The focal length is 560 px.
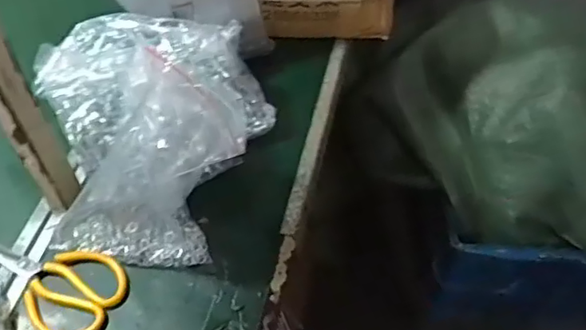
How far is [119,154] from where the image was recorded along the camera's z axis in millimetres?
628

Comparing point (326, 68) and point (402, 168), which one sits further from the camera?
point (402, 168)

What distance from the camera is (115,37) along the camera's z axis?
2.442ft

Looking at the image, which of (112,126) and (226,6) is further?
(226,6)

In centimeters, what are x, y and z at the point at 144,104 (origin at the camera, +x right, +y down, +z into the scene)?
(-17.1, -7.0, 65.1)

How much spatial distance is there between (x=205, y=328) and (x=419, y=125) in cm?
70.0

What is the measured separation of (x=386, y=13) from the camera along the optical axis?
0.863 m

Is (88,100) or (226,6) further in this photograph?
(226,6)

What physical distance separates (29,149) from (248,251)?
0.264 metres

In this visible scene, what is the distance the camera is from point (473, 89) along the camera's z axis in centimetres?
106.0

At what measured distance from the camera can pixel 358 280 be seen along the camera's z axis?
49.86 inches

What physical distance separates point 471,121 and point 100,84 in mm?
703

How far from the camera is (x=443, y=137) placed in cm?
115.6

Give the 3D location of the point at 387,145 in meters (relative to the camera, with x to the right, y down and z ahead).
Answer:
(0.211, -0.043, 1.239)

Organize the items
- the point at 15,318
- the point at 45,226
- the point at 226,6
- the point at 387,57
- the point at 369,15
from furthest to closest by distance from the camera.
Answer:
the point at 387,57, the point at 369,15, the point at 226,6, the point at 45,226, the point at 15,318

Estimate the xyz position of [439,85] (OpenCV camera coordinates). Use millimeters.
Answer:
(292, -156, 1112)

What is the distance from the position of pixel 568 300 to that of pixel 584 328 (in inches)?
3.78

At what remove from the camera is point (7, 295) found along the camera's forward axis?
0.608m

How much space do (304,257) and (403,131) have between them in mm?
376

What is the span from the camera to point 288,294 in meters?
1.192

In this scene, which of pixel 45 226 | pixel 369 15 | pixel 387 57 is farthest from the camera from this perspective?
pixel 387 57

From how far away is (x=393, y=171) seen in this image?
1.263m

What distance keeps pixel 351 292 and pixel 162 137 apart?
768 millimetres
